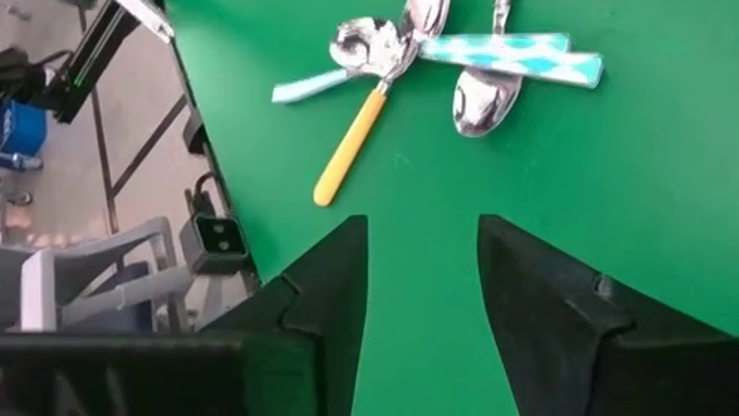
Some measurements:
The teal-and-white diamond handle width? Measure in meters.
0.025

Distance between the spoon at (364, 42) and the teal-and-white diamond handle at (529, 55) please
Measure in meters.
0.127

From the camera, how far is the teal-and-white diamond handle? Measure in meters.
0.277

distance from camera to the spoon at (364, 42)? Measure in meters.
0.355

